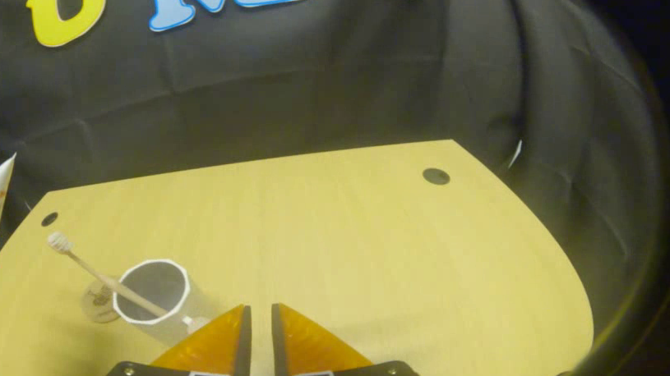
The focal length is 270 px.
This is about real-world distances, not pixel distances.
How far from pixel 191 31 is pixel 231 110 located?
223 millimetres

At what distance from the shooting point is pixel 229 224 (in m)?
0.384

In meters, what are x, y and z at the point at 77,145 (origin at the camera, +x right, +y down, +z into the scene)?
(-0.685, -0.141, 0.455)

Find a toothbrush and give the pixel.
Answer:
(93, 271)

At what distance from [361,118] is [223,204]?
36.8 centimetres

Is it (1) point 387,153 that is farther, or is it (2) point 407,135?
(2) point 407,135

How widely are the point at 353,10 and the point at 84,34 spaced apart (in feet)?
2.097

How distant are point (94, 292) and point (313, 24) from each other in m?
0.656

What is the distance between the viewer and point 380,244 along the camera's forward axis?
0.355 metres

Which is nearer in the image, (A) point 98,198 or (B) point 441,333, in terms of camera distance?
(B) point 441,333

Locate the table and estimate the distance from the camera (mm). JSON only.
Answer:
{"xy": [397, 257], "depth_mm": 334}

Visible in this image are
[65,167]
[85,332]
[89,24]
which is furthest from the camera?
[65,167]

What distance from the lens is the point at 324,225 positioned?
15.27 inches

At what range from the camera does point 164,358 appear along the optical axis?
7.0 cm

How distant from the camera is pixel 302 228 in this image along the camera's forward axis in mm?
382

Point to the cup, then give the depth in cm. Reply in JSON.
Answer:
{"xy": [150, 291], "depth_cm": 19.5}

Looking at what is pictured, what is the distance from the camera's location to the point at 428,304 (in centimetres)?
27.0

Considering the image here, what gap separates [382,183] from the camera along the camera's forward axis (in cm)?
47.7

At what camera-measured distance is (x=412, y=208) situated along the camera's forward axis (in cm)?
41.5

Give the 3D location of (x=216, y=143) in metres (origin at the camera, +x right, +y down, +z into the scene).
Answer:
(-0.263, -0.117, 0.546)
